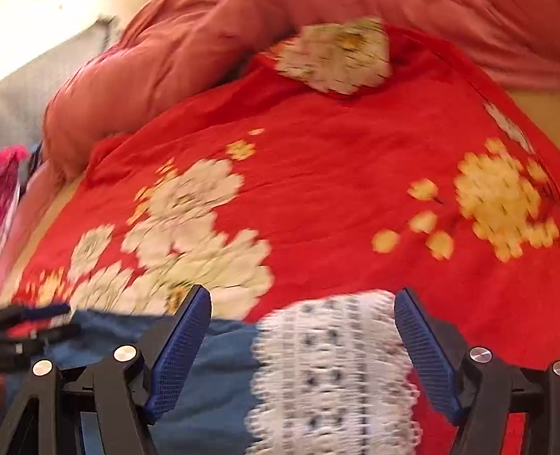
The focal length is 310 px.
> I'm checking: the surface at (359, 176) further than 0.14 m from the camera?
Yes.
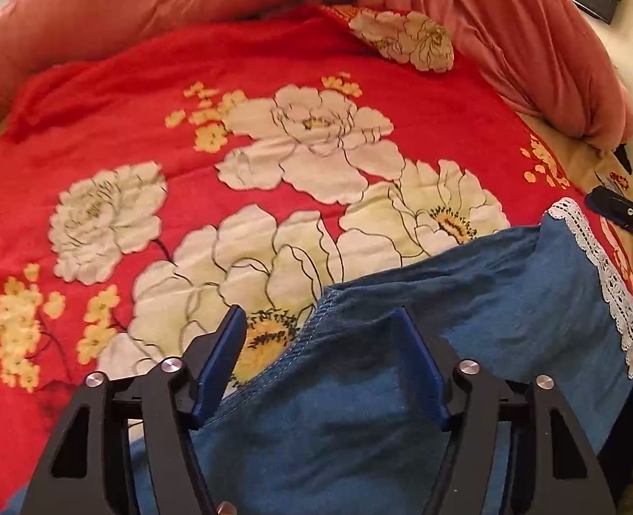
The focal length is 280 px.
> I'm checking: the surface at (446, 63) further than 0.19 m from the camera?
Yes.
